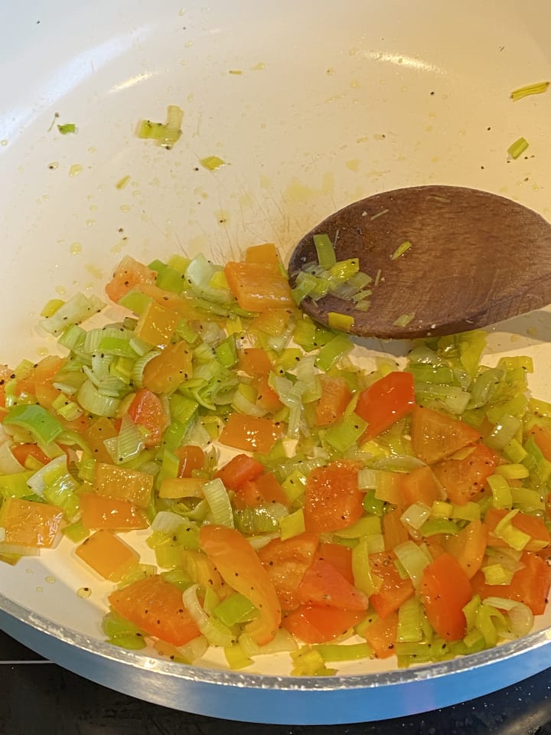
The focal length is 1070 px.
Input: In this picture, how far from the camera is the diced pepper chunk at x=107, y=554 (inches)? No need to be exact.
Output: About 13 inches from the camera.
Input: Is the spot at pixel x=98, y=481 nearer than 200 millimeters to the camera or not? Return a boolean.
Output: False
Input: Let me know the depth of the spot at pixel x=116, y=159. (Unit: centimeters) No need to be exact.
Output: It's roughly 40 centimeters from the lens.
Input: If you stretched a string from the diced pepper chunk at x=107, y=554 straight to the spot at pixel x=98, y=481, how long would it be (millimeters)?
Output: Straight line: 23 millimeters.
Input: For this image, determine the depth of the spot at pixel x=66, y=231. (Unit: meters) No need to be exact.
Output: That's 0.38 meters.
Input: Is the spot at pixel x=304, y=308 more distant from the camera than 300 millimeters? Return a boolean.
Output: True
